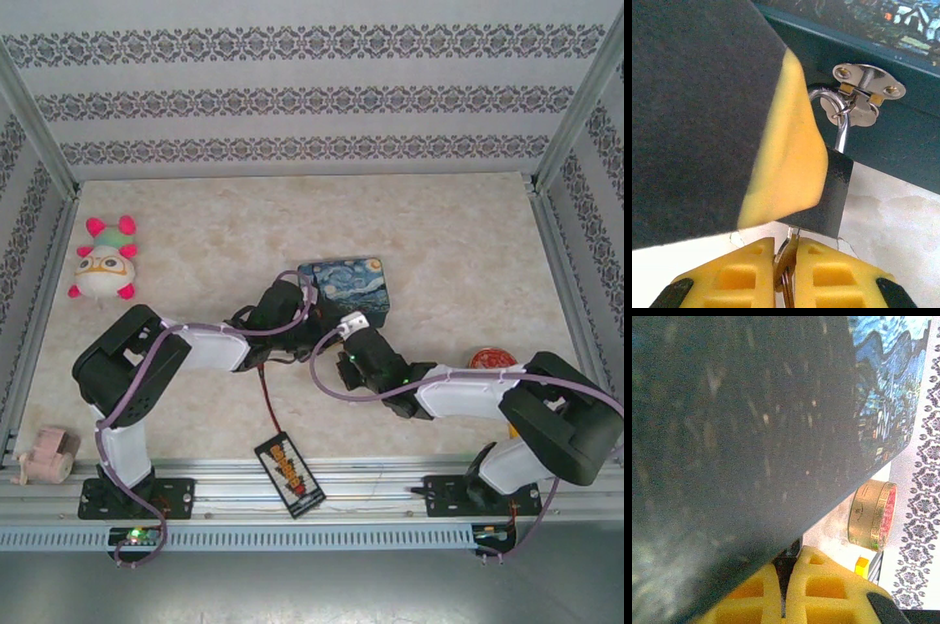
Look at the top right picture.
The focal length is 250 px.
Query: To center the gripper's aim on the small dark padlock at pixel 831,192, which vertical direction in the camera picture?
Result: The answer is up.
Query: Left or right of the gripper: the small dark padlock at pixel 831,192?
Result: Right, I think.
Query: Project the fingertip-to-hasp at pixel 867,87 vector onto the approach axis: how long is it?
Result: Roughly 1.5 cm ahead of the tips.
